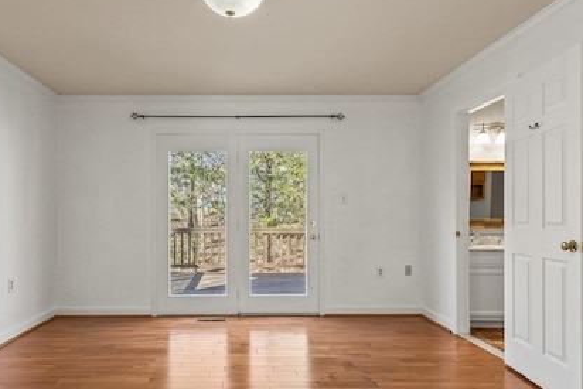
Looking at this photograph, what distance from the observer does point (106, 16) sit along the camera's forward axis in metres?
3.03

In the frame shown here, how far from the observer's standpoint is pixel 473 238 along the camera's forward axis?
17.7 ft

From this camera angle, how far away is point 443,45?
391 cm

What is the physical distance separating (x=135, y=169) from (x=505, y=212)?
3.64m

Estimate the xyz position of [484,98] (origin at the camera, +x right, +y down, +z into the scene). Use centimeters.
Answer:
(162, -81, 418)

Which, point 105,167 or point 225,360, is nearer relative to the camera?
point 225,360

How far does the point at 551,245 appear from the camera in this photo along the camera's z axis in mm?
3052

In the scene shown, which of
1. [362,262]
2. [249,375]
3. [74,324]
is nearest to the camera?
[249,375]

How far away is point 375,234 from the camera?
5.33m

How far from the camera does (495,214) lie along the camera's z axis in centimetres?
587

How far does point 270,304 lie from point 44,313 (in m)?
2.47

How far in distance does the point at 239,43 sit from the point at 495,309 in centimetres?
370

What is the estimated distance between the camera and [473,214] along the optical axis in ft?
19.3

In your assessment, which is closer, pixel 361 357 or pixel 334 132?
pixel 361 357

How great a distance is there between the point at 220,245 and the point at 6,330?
89.5 inches

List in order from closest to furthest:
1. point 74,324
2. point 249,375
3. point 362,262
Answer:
1. point 249,375
2. point 74,324
3. point 362,262

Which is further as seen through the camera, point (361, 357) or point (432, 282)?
point (432, 282)

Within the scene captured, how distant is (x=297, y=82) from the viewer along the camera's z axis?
473 cm

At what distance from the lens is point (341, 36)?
3571mm

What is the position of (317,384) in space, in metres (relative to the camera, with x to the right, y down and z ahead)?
(0.17, 1.28, 3.06)

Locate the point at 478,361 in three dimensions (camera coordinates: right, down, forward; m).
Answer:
(1.44, 1.31, 3.72)

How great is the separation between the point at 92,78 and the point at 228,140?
5.15 ft

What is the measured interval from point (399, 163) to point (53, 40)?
375cm
